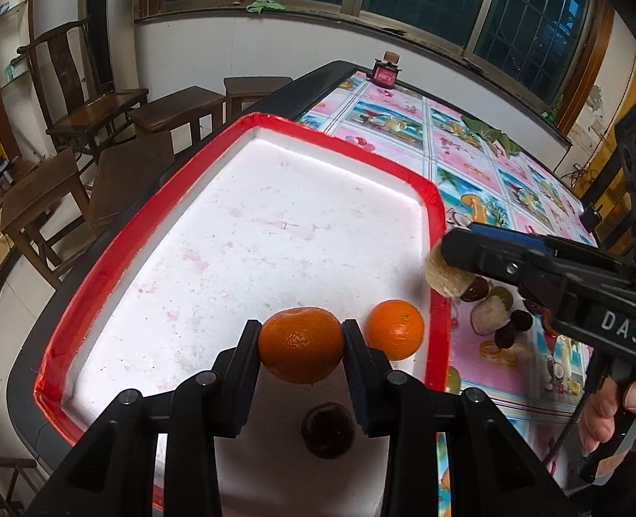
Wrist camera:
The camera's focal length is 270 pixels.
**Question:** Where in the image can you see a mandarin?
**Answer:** [300, 345]

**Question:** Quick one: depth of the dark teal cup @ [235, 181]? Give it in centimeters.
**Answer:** I can't tell, because I don't see any dark teal cup.

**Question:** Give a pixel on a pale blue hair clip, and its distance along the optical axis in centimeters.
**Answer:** This photo doesn't show any pale blue hair clip.

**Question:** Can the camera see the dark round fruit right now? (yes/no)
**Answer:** Yes

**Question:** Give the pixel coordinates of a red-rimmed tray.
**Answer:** [438, 217]

